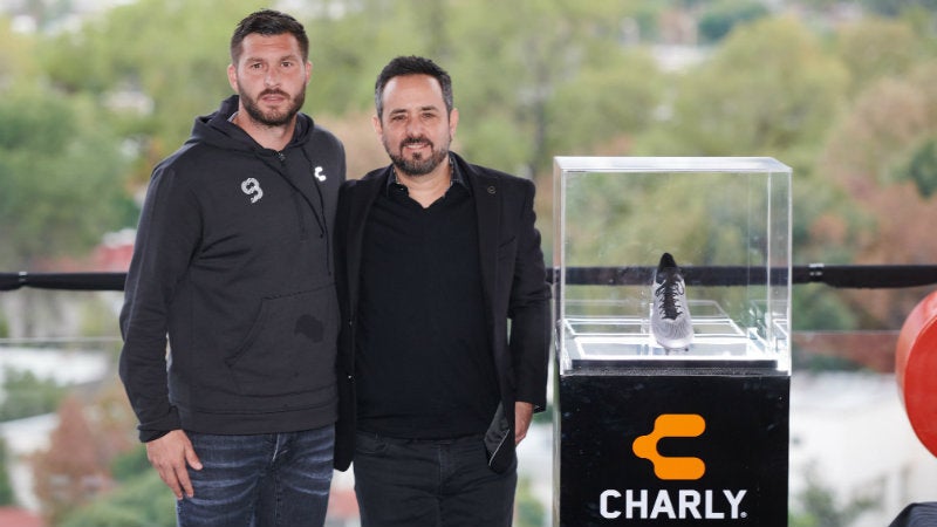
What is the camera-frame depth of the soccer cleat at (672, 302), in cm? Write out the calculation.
Edge pixels: (664, 252), (680, 351)
True size across the view ≈ 19.7 cm
Apparent size = √((680 - 664)² + (351 - 252)²) = 100 px
Focal length ≈ 1250 px
Depth = focal length × true size / apparent size = 1250 × 19.7 / 100 = 246.2 cm
